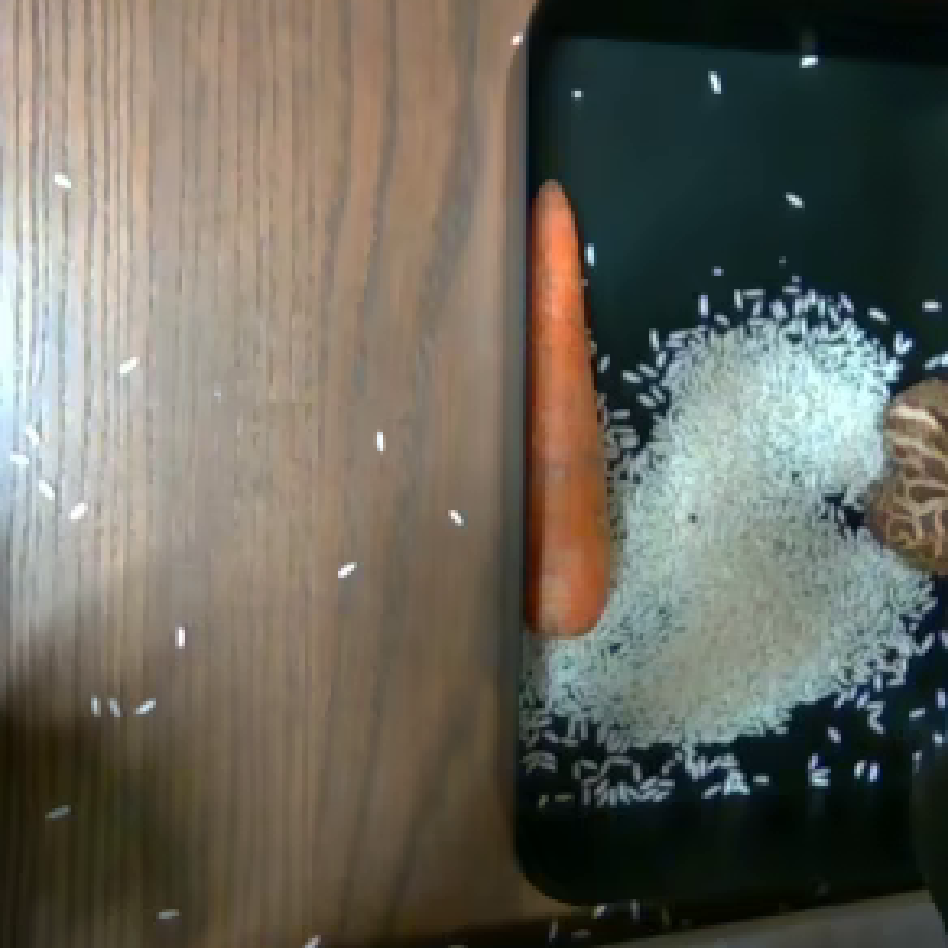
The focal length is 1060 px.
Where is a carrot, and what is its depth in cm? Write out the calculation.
Position in the image: (569, 504)
Edge pixels: (567, 634), (571, 212)
Span in pixels = sqrt((571 - 567)**2 + (634 - 212)**2) = 422 px
True span ~ 12.6 cm
Distance from the camera = focal length * true span / span in pixels = 1060 * 12.6 / 422 = 31.6 cm
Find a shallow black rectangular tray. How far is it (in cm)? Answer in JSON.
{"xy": [923, 131], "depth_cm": 35.1}
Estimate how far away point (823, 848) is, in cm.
36.5
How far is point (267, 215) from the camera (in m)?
0.311
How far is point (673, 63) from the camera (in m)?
0.330
